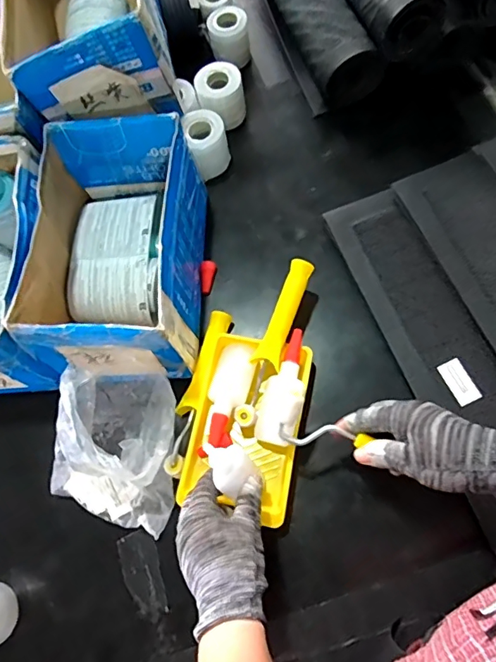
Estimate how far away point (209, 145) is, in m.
0.650
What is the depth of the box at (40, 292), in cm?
57.6
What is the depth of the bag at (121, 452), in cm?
53.8
